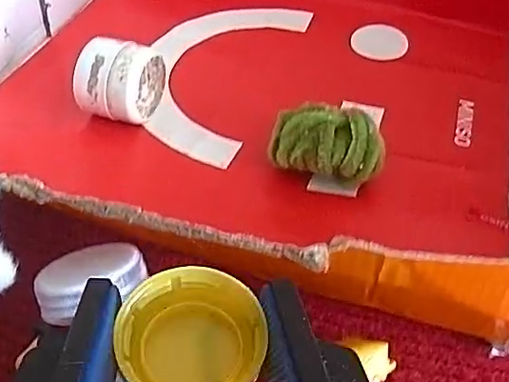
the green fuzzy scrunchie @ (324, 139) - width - 0.027 meters
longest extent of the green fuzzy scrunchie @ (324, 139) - 0.045 meters
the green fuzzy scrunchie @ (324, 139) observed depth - 0.222 meters
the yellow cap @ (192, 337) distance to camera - 0.119 meters
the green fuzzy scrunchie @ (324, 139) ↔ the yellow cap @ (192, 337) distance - 0.123 meters
